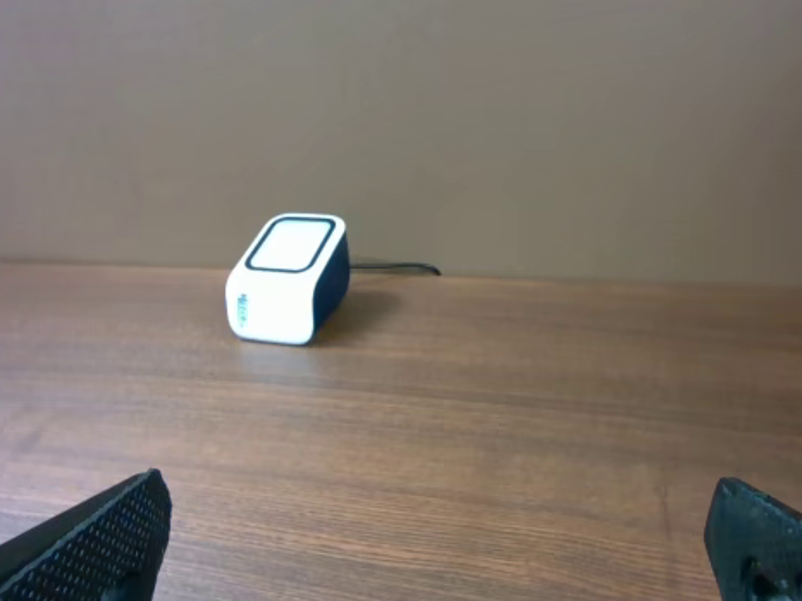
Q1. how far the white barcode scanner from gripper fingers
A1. 16.9 inches

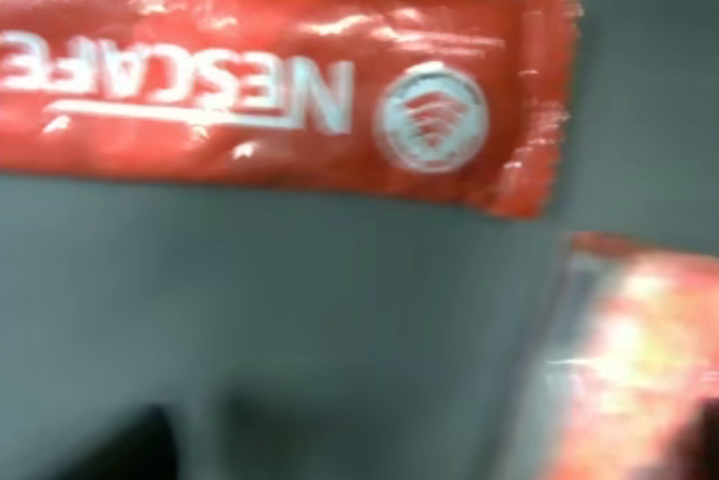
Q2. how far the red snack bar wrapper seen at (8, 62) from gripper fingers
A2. 3.2 inches

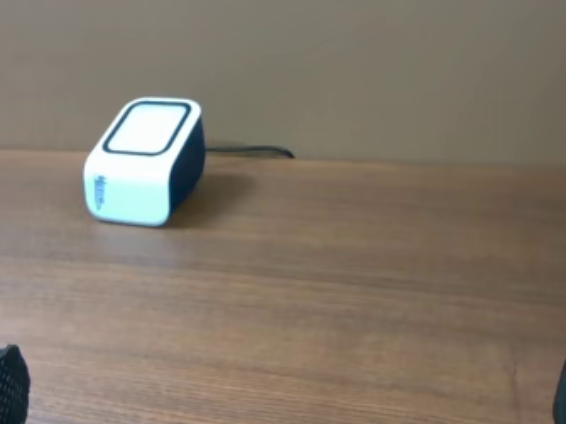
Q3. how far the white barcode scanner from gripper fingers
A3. 16.9 inches

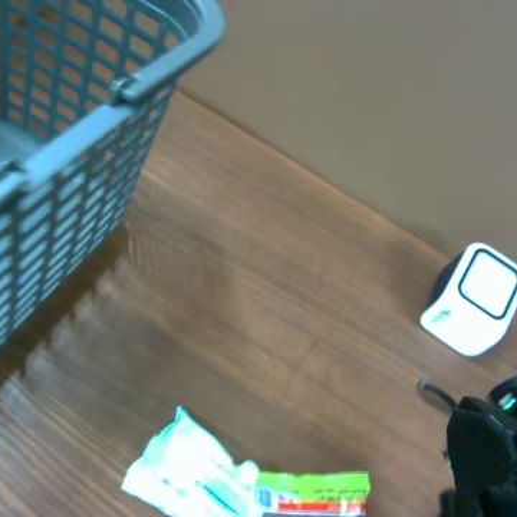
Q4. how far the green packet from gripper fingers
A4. 15.0 inches

